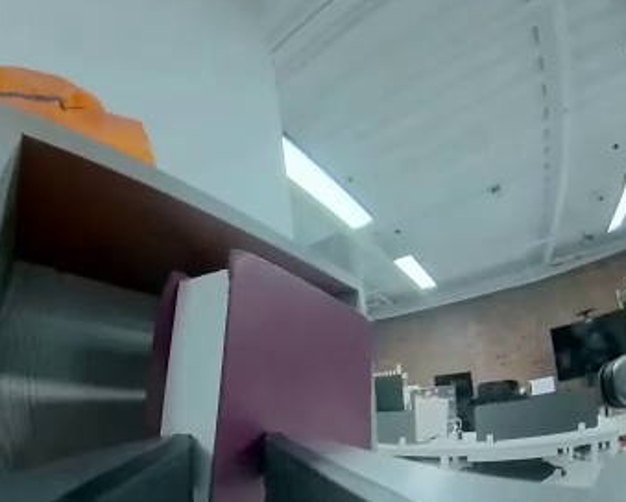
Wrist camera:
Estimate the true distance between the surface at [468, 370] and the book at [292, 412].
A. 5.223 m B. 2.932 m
A.
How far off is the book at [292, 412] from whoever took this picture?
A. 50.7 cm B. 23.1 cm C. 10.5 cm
C.
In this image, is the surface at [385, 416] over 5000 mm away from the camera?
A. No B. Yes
A.
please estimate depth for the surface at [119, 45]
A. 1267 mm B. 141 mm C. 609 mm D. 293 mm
D.
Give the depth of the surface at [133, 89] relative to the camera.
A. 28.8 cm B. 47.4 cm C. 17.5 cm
A.
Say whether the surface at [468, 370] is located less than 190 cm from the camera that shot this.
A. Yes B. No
B.
